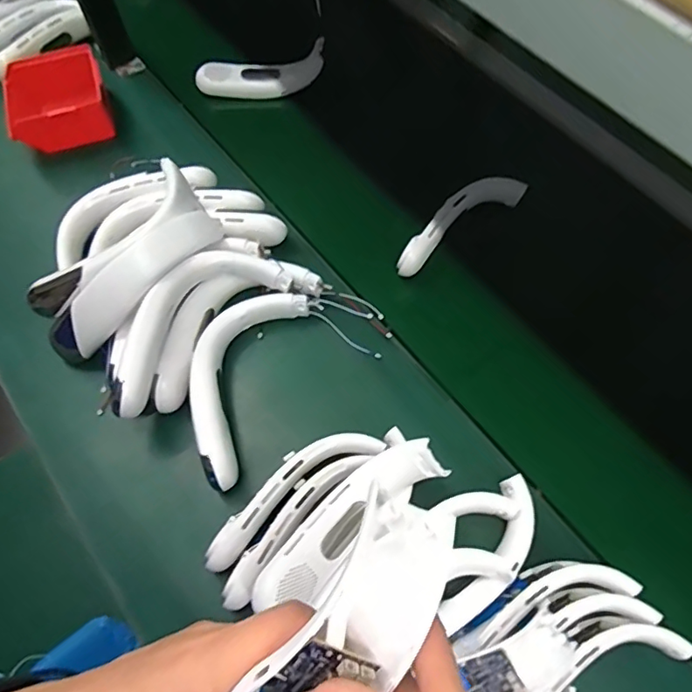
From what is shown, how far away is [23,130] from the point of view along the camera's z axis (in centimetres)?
67.9

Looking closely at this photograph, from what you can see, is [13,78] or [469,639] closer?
[469,639]

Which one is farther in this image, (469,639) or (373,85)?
(373,85)

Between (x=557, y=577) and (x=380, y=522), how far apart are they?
0.335m

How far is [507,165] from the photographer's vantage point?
824 mm

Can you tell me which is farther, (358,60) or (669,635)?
(358,60)

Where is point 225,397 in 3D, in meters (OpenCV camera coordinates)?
(-0.132, 0.057, 0.583)

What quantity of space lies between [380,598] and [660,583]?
0.657 metres

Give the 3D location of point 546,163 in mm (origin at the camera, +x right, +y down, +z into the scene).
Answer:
(310, -282, 820)

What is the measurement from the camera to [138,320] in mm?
522

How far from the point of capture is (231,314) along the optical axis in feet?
1.929

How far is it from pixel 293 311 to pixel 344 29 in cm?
43.0

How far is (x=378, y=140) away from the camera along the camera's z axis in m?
0.837

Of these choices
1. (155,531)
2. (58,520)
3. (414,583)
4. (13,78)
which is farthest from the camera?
(58,520)

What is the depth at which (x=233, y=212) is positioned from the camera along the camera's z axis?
0.637 meters

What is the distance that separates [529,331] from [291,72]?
0.555 metres

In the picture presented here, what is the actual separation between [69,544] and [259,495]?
1.722ft

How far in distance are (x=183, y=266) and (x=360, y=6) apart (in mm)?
461

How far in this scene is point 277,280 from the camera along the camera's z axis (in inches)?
23.00

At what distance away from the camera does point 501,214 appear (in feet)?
2.829

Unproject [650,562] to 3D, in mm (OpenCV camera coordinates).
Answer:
(406, 288, 707)

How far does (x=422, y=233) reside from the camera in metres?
0.632

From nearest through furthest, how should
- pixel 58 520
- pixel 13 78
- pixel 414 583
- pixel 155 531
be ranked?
pixel 414 583
pixel 155 531
pixel 13 78
pixel 58 520
